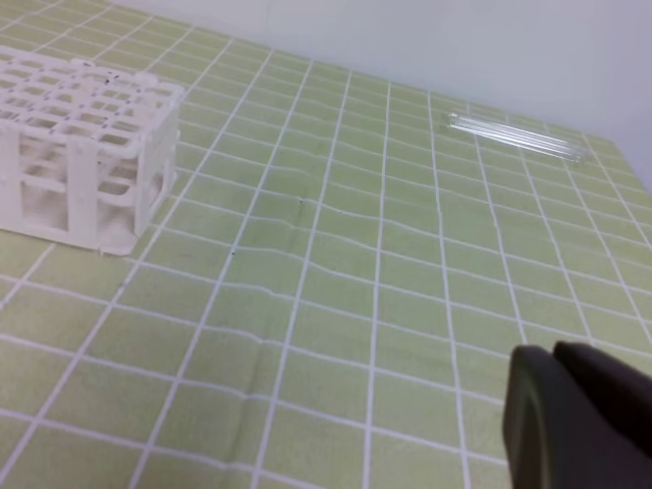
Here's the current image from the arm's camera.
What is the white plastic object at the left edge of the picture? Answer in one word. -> Rack
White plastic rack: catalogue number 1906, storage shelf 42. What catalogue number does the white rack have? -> Catalogue number 1906
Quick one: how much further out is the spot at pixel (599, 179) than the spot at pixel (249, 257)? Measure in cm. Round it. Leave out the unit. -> 26
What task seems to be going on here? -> The gripper may be about to pick up the clear tube and put it in the rack, though it isn't holding anything visible yet.
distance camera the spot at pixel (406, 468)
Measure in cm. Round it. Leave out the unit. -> 30
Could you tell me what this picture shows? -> A white plastic rack and a clear, tube-like object sit on a green surface with a white grid, with part of a dark gripper at the lower right.
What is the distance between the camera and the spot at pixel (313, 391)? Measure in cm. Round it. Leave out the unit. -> 32
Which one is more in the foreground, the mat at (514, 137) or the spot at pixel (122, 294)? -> spot at pixel (122, 294)
